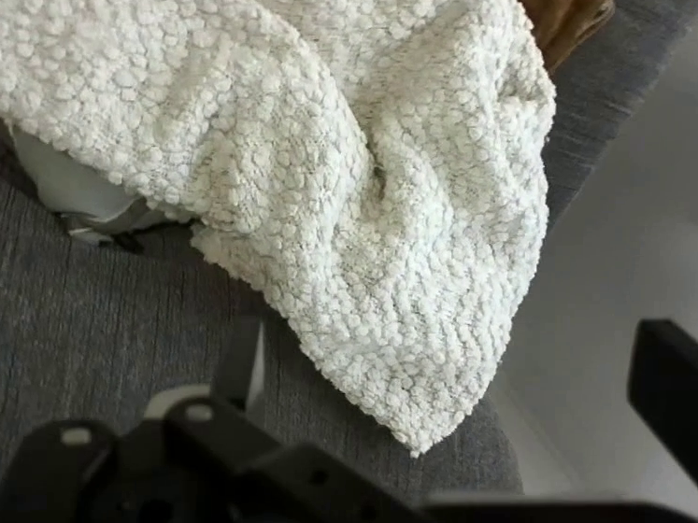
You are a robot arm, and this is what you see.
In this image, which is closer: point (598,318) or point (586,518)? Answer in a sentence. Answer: The closer one is point (586,518).
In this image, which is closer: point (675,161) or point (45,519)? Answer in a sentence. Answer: The closer one is point (45,519).
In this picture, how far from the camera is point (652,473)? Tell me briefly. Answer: Close to 42.7 inches.
